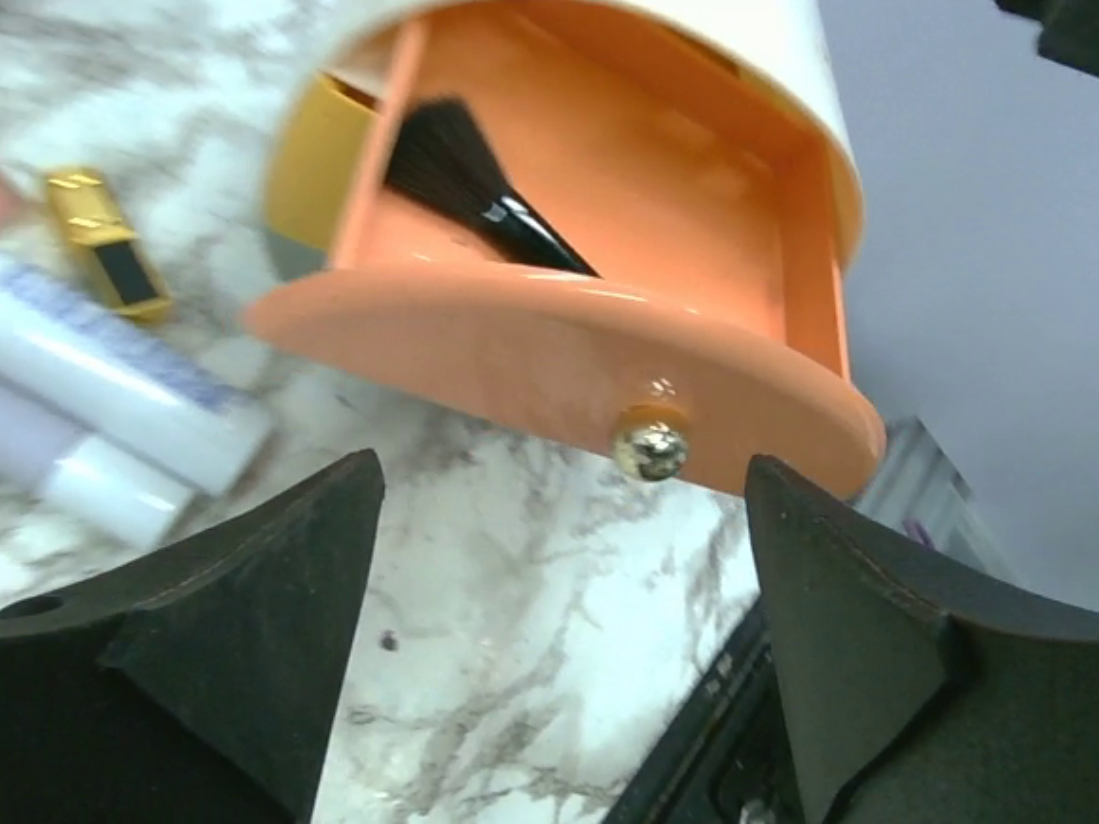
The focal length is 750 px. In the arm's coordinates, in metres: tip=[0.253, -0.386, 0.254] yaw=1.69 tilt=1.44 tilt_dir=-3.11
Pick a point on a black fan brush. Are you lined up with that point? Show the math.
Black fan brush: at (444, 165)
Where the gripper would land, going straight down: (276, 655)
Gap right in the image ≈ -0.020 m, ignoring height (the point only appears right of the landing spot because of the viewpoint)
Gap up in the image ≈ 0.110 m
Image right, in the arm's axes = (cos(yaw), sin(yaw)) = (cos(1.69), sin(1.69)) = (-0.119, 0.993)
Image up, in the arm's axes = (-sin(yaw), cos(yaw)) = (-0.993, -0.119)
Move = gap right * image right + gap up * image up = -0.020 * (-0.119, 0.993) + 0.110 * (-0.993, -0.119) = (-0.107, -0.033) m
New position = tip + move = (0.253, -0.386) + (-0.107, -0.033) = (0.146, -0.419) m
Length of the move = sqrt((-0.107)^2 + (-0.033)^2) = 0.112 m
Lined up (within 0.02 m)? 0.112 >= 0.02, so no
